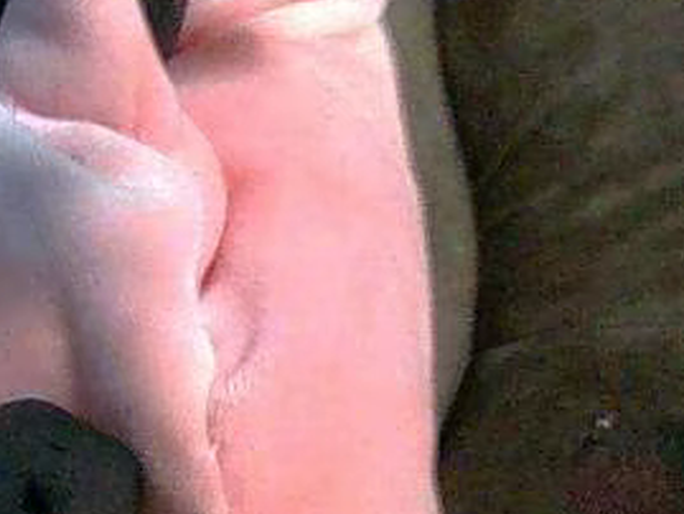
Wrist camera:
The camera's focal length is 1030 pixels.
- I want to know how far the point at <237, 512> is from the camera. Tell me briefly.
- Around 0.107 metres.
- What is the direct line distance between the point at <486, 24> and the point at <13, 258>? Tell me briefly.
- Just about 0.588 metres.
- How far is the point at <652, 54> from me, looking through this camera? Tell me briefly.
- About 0.599 metres.
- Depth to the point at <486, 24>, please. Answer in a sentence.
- Its depth is about 0.655 metres.
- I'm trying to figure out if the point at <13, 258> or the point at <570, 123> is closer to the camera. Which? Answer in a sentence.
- I'd say the point at <13, 258>.
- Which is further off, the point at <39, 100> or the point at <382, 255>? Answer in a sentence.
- The point at <382, 255> is more distant.
